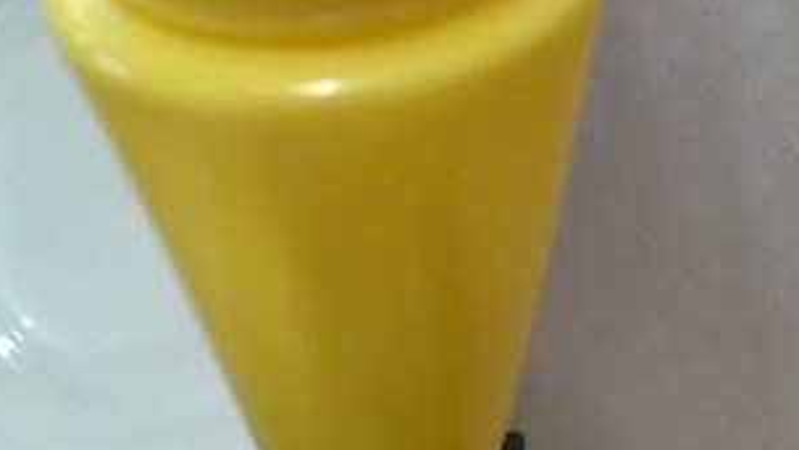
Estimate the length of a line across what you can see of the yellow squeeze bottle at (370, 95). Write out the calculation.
Actual size ≈ 3.8 cm
Edge pixels: (130, 171), (592, 26)
Size in the image = √((592 - 130)² + (171 - 26)²) = 484 px
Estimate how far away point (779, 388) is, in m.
0.217
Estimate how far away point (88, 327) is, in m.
0.258
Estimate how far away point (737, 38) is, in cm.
25.6
